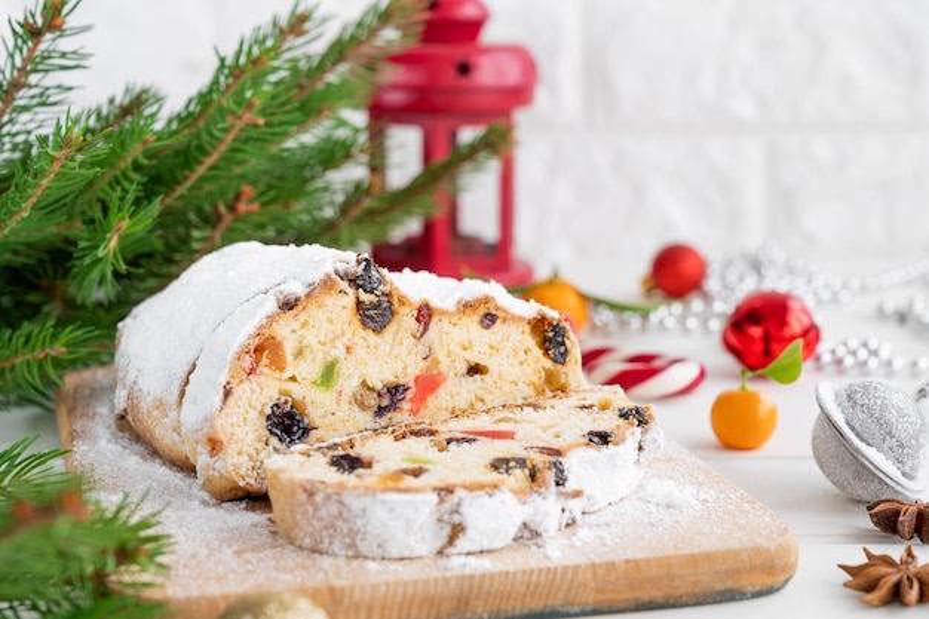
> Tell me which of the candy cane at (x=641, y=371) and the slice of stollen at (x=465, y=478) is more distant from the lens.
I'd go with the candy cane.
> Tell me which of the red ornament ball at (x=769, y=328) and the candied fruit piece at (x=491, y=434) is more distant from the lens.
I'd go with the red ornament ball.
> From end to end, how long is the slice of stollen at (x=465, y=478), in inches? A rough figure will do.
It comes to about 4 in.
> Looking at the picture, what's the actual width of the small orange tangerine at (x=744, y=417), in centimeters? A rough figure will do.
roughly 2 cm
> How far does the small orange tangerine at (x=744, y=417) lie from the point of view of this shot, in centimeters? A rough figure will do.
I'd say 70 cm.
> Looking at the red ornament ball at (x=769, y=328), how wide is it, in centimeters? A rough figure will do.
Just about 4 cm.
